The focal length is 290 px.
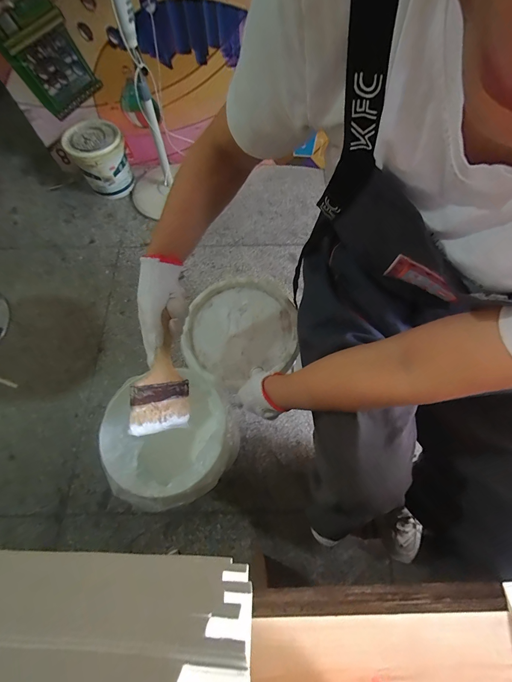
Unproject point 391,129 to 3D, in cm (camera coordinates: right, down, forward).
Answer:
(9.0, -14.1, 19.6)

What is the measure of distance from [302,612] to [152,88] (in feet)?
5.10

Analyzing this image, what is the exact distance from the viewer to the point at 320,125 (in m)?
0.23

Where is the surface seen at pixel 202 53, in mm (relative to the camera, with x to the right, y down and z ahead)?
(-196, -1063, 1081)

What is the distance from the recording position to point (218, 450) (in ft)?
1.82

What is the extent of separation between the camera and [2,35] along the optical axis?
1.04 m

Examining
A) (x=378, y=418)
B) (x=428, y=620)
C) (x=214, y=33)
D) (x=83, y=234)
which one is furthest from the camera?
(x=83, y=234)

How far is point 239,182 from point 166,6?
1033 mm

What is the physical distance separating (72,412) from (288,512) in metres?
0.82

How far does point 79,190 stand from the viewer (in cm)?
145.8

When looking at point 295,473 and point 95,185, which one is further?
point 95,185

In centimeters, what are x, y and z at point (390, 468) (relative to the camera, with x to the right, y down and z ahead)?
(16.1, 15.3, 35.1)

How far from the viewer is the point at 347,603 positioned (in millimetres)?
198

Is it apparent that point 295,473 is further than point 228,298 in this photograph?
Yes

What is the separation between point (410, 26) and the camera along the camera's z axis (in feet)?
0.51

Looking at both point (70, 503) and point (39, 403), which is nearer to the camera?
point (70, 503)

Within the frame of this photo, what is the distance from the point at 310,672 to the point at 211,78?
1.61m

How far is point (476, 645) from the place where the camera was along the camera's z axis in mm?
174

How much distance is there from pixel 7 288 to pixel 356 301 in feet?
4.88

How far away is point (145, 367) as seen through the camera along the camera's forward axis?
1.12 meters

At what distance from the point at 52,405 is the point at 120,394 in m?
0.65

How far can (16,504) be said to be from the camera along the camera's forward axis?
36.61 inches

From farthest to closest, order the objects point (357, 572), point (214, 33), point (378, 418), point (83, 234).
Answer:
point (83, 234) > point (214, 33) > point (357, 572) > point (378, 418)
